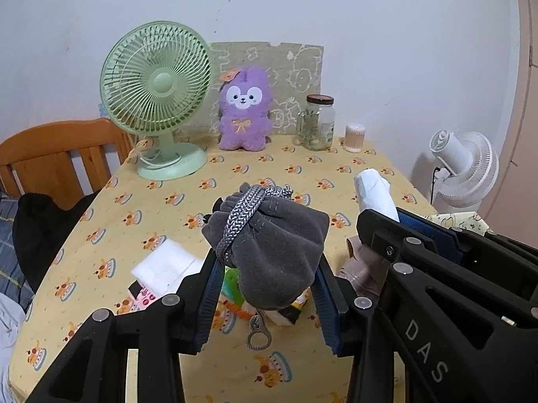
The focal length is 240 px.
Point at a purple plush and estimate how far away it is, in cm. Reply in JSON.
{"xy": [247, 110], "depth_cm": 56.8}
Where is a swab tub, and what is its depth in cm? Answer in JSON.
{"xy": [355, 138], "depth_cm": 61.0}
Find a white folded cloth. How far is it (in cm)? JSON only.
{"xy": [167, 263], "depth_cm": 26.2}
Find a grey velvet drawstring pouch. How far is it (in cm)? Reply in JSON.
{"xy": [273, 247], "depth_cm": 9.5}
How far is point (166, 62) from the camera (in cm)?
34.3
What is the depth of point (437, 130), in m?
0.741
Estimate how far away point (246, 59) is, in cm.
58.8
